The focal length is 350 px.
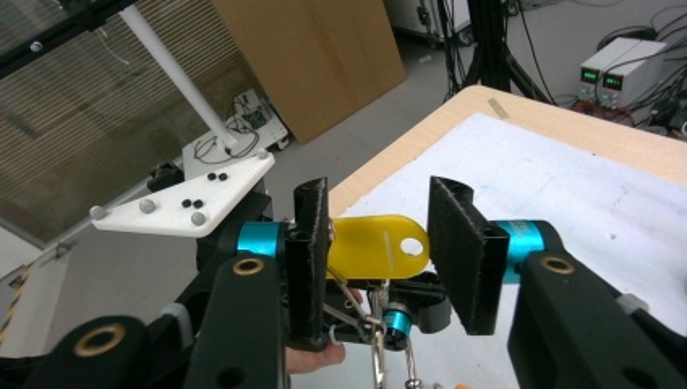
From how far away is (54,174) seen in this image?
2129 millimetres

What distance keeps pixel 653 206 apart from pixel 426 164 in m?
0.269

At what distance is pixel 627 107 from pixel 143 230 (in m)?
1.636

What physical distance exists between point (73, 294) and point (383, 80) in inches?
81.22

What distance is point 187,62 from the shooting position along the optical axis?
2064 millimetres

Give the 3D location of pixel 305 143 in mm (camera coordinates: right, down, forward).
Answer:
(-215, -283, 1993)

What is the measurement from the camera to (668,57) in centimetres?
135.4

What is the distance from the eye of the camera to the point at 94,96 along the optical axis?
200.9 cm

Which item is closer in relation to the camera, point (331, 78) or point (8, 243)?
point (331, 78)

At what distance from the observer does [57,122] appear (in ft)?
6.554

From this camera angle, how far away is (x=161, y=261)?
176.9 cm

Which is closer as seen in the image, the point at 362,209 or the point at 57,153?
the point at 362,209

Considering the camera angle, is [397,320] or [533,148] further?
[533,148]

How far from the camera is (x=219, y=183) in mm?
178

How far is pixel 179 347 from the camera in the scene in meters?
0.064

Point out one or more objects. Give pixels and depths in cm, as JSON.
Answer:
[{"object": "yellow tag", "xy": [373, 245], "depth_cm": 12.6}]

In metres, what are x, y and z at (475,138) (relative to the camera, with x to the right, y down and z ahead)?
(0.200, -0.083, 0.533)

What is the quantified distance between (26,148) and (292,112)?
1561mm
